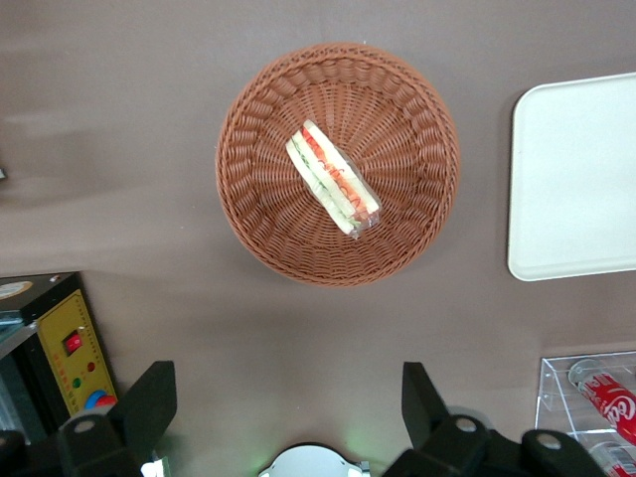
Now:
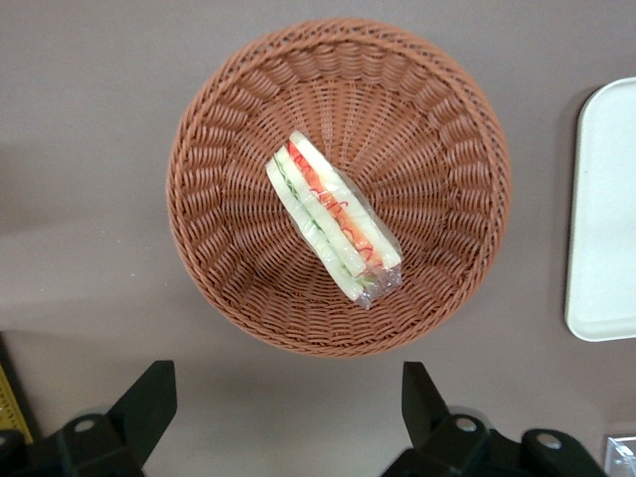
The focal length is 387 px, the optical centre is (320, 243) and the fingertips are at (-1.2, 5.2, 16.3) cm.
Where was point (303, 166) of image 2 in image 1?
[313, 145]
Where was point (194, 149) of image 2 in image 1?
[235, 132]
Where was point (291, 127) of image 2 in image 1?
[304, 117]
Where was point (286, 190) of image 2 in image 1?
[301, 161]
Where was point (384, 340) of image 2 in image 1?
[369, 274]
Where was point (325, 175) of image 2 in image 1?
[328, 151]
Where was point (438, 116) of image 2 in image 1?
[410, 110]
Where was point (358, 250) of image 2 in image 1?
[350, 201]
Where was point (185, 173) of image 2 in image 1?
[229, 149]
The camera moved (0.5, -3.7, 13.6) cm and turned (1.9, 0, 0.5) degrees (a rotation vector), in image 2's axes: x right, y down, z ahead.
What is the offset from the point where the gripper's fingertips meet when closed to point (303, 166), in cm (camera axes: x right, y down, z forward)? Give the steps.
Match in image 1: (313, 145)
Lens distortion: small
With the camera's turn undone = (313, 145) rotated by (-1.9, 0, -0.5) degrees = (312, 159)
Disparity in x = 312 - 303 = 9 px, too small to triangulate
Estimated depth: about 30.5 cm
Right of the camera = (x - centre x) * depth / focal length = (303 - 320) * 30.5 / 387 = -1.3 cm
Down from the camera = (y - centre y) * depth / focal length = (166 - 243) * 30.5 / 387 = -6.1 cm
Offset = (right, down, depth) - fingertips = (-1.3, -6.1, 30.5) - (-1.2, 5.2, 16.3) = (-0.1, -11.3, 14.2) cm
Between the fingers? no
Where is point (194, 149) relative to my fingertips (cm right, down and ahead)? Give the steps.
Match in image 1: (235, 132)
Lens distortion: small
With the camera's turn undone = (235, 132) rotated by (-1.9, 0, -0.5) degrees = (235, 146)
Disparity in x = 235 - 194 = 41 px
Pixels from centre = 235 - 320 = -85 px
Depth = (focal length * move right - pixels from centre * move ahead) / disparity = (387 * 0.5 - (-85) * 13.6) / 41 = (193.5 - (-1156)) / 41 = 1349.5 / 41 = 32.9 cm
Right of the camera = (x - centre x) * depth / focal length = (194 - 320) * 32.9 / 387 = -10.7 cm
Down from the camera = (y - centre y) * depth / focal length = (149 - 243) * 32.9 / 387 = -8.0 cm
Offset = (right, down, depth) - fingertips = (-10.7, -8.0, 32.9) - (-1.2, 5.2, 16.3) = (-9.5, -13.2, 16.6) cm
Between the fingers? no
